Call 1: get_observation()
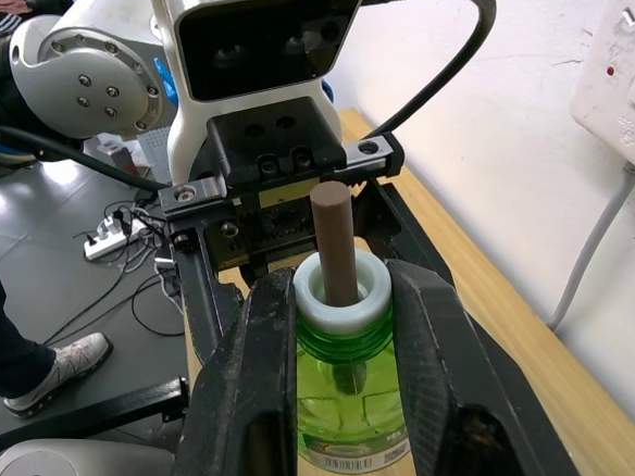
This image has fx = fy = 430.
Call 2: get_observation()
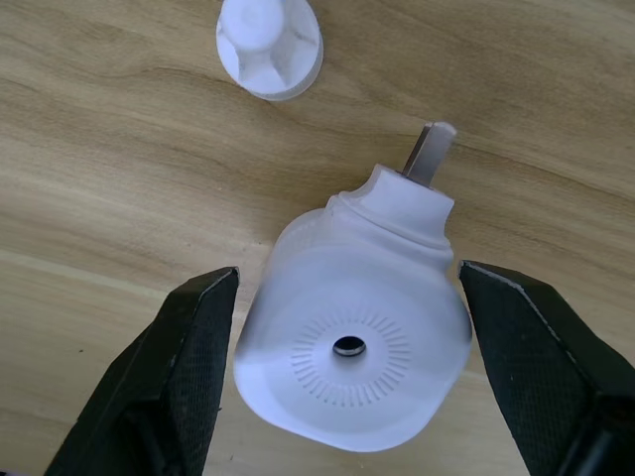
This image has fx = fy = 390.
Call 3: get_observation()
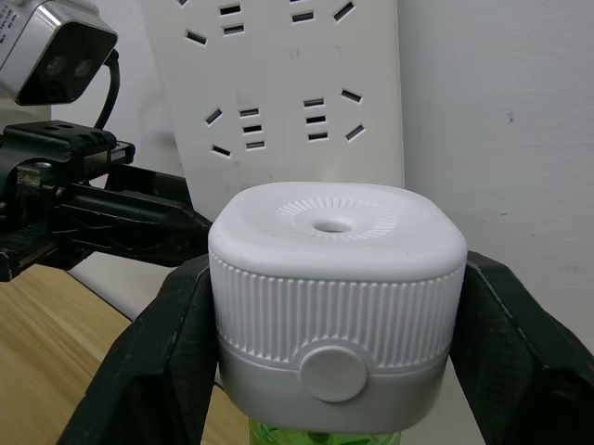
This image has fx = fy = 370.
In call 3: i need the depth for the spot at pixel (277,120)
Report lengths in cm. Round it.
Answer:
Somewhere near 13 centimeters.
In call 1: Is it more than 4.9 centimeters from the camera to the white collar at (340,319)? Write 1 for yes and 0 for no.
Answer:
1
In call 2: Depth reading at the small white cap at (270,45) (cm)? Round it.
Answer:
Around 8 centimeters.
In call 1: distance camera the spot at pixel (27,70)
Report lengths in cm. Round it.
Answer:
Estimated at 19 centimeters.
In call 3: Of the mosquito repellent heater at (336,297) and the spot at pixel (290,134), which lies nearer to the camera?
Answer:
That's the mosquito repellent heater at (336,297).
